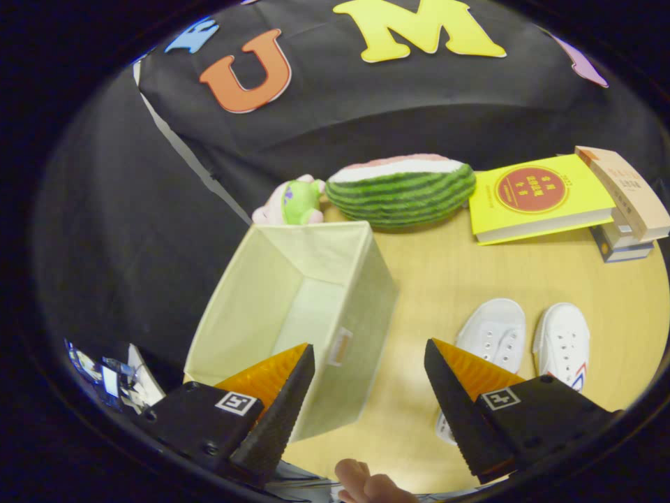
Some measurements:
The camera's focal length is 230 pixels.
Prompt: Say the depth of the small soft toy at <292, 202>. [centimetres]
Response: 48.2

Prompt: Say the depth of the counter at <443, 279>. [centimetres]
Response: 32.3

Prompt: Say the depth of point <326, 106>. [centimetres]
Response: 48.9

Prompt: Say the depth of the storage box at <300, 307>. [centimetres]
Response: 39.6

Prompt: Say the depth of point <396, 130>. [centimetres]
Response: 49.4

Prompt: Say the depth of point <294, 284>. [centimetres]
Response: 41.1

